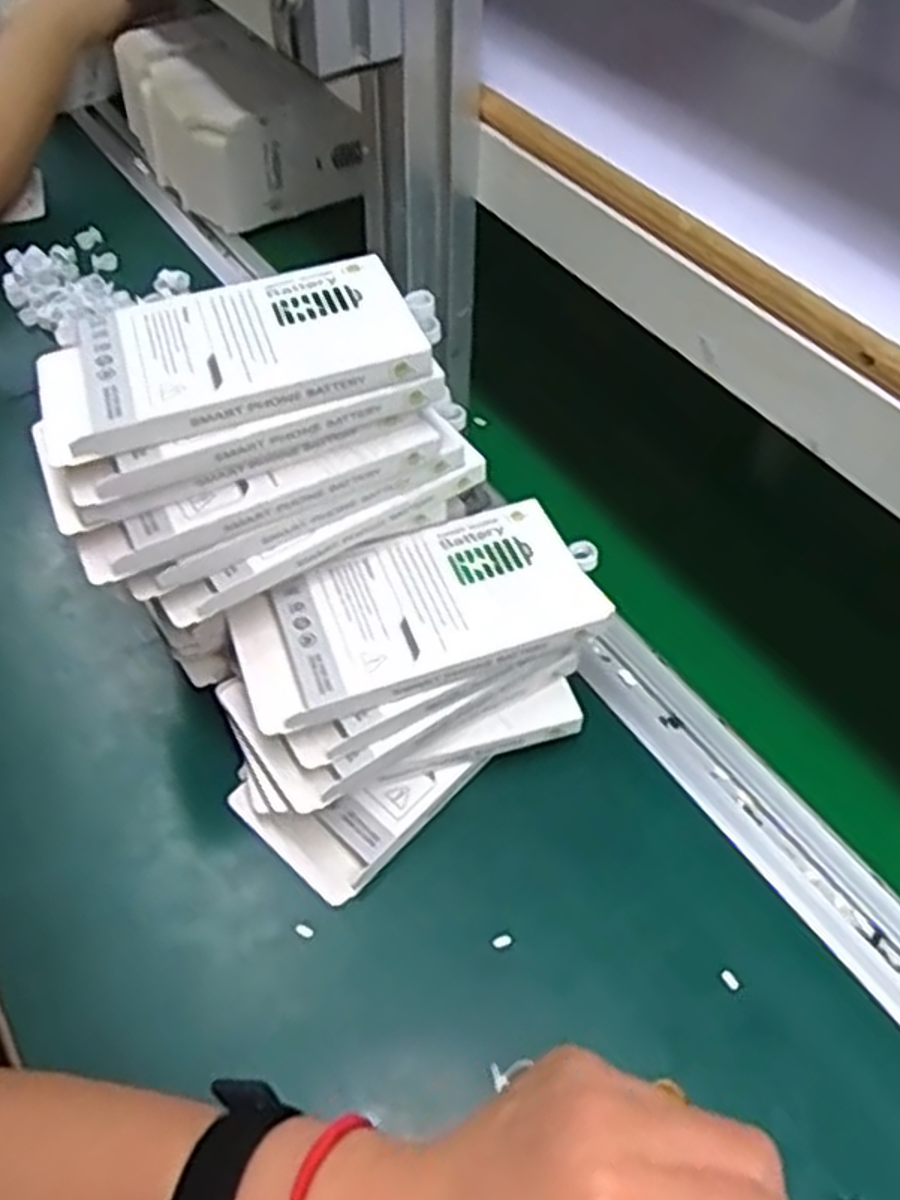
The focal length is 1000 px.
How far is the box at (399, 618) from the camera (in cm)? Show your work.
Edges: (241, 677), (578, 564)
Physical size ≈ 15.6 cm
Size in pixels = sqrt((578 - 241)^2 + (677 - 564)^2) = 355 px
Depth = focal length * physical size / size in pixels = 1000 * 15.6 / 355 = 43.9 cm
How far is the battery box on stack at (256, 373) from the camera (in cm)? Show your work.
Edges: (38, 400), (408, 304)
Physical size ≈ 15.7 cm
Size in pixels = sqrt((408 - 38)^2 + (400 - 304)^2) = 382 px
Depth = focal length * physical size / size in pixels = 1000 * 15.7 / 382 = 41.1 cm
